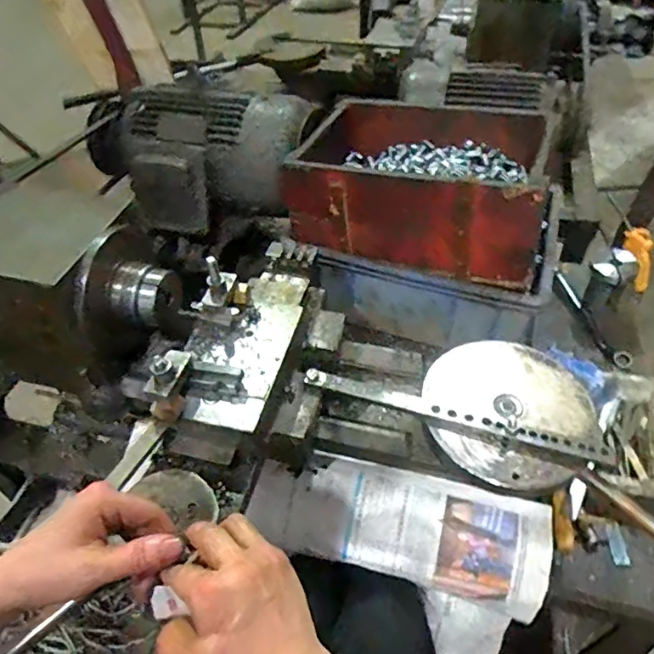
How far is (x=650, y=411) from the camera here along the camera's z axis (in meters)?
0.73

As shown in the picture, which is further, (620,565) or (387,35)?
(387,35)

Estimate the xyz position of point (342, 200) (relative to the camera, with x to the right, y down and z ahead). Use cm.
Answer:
(2.2, -17.6, 72.9)

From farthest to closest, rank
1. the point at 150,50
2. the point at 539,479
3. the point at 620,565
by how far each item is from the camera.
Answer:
the point at 150,50, the point at 620,565, the point at 539,479

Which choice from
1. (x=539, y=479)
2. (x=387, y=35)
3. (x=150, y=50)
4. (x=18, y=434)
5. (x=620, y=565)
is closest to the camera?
(x=539, y=479)

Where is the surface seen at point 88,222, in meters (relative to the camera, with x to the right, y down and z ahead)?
(-0.361, -0.158, 0.797)

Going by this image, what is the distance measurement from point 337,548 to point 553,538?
24.7cm

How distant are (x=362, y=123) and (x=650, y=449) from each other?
26.81 inches

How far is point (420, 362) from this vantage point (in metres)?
0.66

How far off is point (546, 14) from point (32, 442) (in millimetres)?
1330

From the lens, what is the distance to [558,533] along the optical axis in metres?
0.59

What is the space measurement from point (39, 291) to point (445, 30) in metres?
1.31

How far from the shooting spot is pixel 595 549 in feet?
2.01

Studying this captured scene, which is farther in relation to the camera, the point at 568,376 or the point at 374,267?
the point at 374,267

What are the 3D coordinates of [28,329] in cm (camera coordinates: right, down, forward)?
(-35.4, 0.4, 62.3)

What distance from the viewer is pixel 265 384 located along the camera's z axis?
1.836 ft

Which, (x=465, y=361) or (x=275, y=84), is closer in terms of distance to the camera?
(x=465, y=361)

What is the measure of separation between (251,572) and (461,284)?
0.55 m

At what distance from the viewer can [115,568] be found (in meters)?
0.33

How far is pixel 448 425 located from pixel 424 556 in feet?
0.57

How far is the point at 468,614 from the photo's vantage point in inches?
28.33

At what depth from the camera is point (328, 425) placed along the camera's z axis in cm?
60.9

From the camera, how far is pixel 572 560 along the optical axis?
0.60 meters
